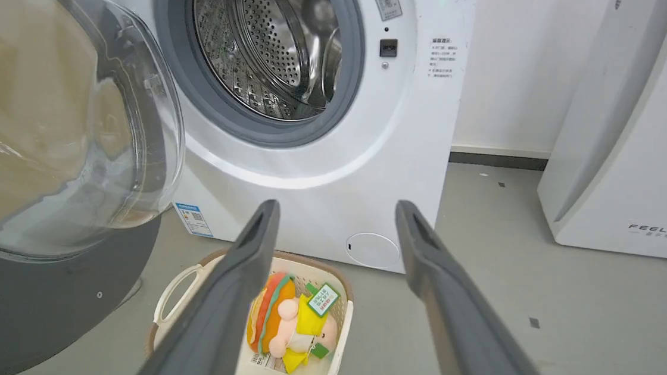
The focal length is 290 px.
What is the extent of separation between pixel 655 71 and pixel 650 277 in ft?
1.51

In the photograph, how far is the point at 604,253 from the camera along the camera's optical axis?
26.38 inches

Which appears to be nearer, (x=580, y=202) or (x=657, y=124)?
(x=657, y=124)

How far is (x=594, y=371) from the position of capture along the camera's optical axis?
0.48 meters

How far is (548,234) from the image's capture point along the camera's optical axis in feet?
2.41

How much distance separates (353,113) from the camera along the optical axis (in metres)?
0.46

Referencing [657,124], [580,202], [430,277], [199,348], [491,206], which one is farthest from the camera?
[491,206]

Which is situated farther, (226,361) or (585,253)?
(585,253)

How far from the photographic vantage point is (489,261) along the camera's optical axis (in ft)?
2.25

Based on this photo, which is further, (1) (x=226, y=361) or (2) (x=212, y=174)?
(2) (x=212, y=174)

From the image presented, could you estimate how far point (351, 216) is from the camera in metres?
0.57

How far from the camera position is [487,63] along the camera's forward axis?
0.80 m

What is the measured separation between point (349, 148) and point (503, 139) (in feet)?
2.15

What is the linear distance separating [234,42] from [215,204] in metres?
0.38

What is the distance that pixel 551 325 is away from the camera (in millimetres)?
555

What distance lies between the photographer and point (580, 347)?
518mm

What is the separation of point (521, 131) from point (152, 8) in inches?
37.81

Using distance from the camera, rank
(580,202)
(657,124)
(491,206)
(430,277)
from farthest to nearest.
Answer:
(491,206)
(580,202)
(657,124)
(430,277)

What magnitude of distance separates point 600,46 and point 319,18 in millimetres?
606

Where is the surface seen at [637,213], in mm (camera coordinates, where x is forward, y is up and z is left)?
(574, -53, -622)

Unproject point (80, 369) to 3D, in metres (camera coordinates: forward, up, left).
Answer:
(0.550, -0.364, 0.506)

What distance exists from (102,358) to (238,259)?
0.73 m

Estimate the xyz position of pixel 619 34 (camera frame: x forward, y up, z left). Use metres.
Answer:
(0.499, 0.274, -0.509)
